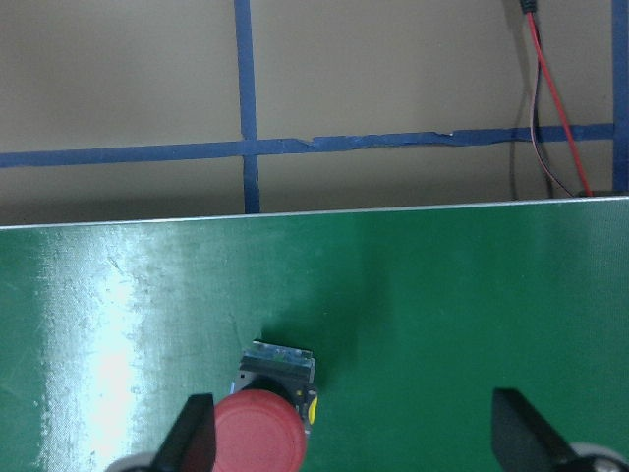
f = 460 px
quick q: the point at (252, 27) under 400 mm from the cam? Yes or no? Yes
For this image, determine the depth of the point at (53, 40). I need it in millimetres. Approximately 299 mm
Could you estimate how far the point at (484, 344) is from the camera in millimetres? Approximately 233 mm
distance from the point at (484, 344) to the point at (252, 27) in millimetres? Approximately 235 mm
How far away does the point at (105, 215) sit from the point where this was shot in millimetres? Approximately 308 mm
